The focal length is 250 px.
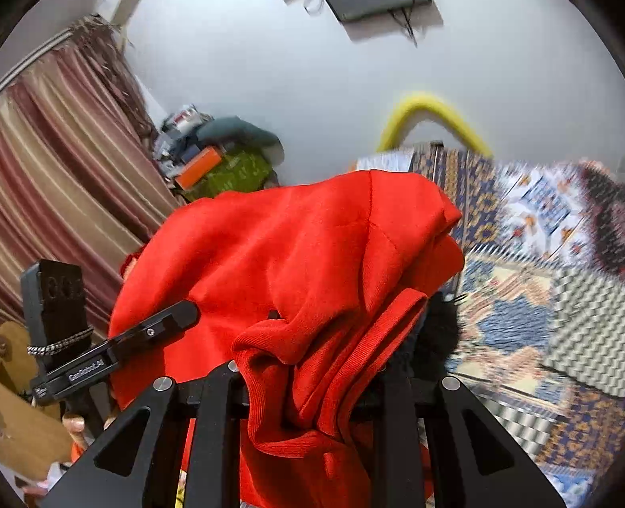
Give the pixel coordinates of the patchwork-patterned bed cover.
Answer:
[522, 281]

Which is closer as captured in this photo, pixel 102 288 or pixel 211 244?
pixel 211 244

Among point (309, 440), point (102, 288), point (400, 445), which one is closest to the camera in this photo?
point (400, 445)

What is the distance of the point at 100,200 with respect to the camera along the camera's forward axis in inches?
42.41

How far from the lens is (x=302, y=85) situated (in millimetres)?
1027

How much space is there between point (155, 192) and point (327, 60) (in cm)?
125.6

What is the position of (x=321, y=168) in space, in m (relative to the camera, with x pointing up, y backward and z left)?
(0.524, -1.445, -0.057)

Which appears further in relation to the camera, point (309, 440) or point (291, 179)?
point (291, 179)

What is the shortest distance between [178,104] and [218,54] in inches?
23.07

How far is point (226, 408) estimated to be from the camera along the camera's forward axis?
63 mm

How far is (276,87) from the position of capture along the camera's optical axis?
1.076 metres

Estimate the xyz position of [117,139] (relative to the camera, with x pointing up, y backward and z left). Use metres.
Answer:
(0.747, -1.077, 1.235)

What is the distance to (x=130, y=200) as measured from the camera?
121.2cm

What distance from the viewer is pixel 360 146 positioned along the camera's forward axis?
3.971 feet

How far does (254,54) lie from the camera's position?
0.925m

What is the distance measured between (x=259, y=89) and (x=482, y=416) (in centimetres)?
146.8

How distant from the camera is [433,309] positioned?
0.875 feet

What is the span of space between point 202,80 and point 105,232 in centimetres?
110.1
